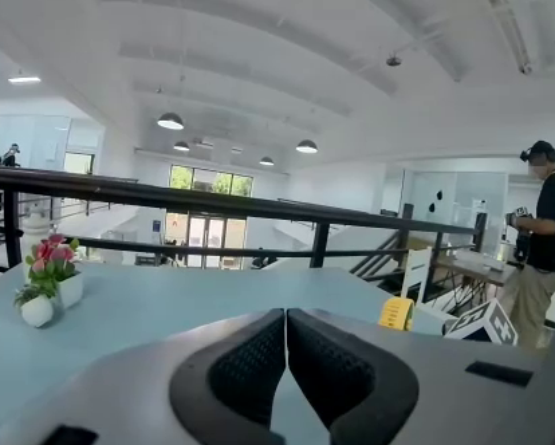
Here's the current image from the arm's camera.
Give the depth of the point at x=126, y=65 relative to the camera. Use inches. 121.4 inches
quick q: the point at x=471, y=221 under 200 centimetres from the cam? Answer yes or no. no
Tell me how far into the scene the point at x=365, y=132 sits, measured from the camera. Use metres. 4.587 metres
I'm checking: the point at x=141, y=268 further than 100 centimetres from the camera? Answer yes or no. no
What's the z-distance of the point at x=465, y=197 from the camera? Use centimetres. 377.5 centimetres
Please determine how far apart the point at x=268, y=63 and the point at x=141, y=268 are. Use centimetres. 442.2 centimetres
